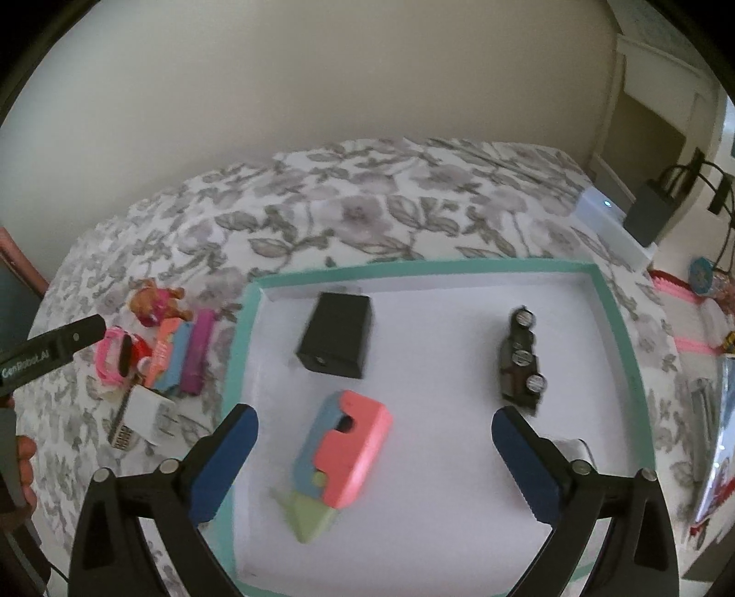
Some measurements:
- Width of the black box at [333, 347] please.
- approximately 4.1 cm
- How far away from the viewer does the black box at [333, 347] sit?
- approximately 17.4 cm
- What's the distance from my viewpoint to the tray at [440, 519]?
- approximately 13.9 cm
